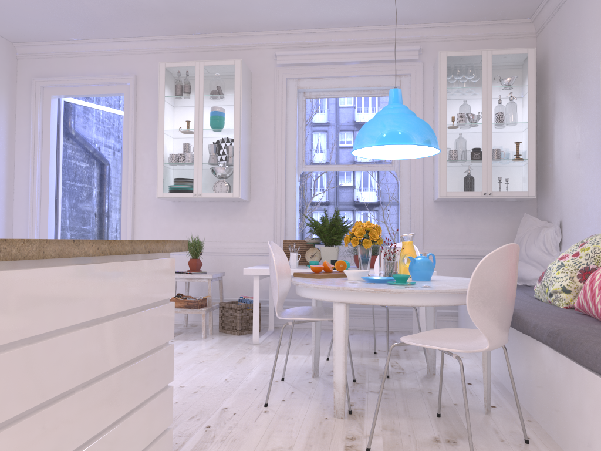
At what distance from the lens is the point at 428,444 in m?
2.18

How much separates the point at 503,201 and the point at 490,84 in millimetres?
1076

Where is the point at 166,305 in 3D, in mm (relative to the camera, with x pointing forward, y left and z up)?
(1864, 480, -287)

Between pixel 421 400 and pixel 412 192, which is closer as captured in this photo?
pixel 421 400

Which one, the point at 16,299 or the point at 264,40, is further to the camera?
the point at 264,40

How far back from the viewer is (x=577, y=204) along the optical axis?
3.91 meters

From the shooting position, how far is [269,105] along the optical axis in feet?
17.2

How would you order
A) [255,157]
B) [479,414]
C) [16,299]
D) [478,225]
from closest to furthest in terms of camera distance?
[16,299] < [479,414] < [478,225] < [255,157]

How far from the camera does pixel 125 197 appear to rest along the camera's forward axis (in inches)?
215

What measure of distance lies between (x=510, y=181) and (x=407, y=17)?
179cm

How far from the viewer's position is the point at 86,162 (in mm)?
6082

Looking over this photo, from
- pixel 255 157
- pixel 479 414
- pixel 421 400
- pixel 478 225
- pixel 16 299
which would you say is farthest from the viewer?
pixel 255 157

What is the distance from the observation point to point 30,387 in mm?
1125

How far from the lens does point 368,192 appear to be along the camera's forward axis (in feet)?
27.5

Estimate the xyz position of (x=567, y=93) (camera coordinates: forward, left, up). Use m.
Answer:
(4.11, -2.11, 1.04)

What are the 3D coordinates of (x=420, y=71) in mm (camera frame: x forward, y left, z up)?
(5029, -1160, 1489)

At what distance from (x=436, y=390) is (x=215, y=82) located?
11.1 ft

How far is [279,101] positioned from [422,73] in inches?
56.1

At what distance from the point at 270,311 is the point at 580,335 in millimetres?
3133

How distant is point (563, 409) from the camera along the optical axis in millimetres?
2120

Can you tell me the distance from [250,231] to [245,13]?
2059mm

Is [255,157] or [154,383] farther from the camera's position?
[255,157]

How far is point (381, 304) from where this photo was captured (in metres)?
2.40
